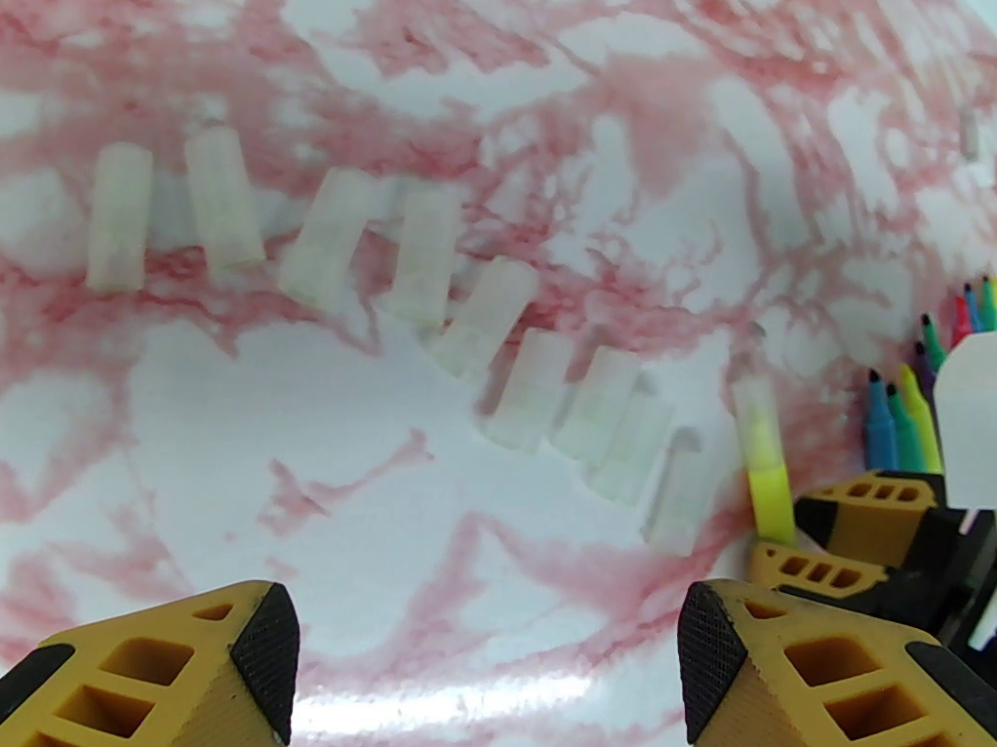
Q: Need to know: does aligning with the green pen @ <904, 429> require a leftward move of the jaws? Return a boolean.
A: False
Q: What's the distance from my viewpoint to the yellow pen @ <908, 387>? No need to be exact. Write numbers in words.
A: Twenty-eight centimetres
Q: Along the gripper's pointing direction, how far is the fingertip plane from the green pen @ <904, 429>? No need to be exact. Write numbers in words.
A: Fourteen centimetres
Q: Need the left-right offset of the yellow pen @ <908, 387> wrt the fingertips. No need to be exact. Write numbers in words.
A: Right twenty-three centimetres
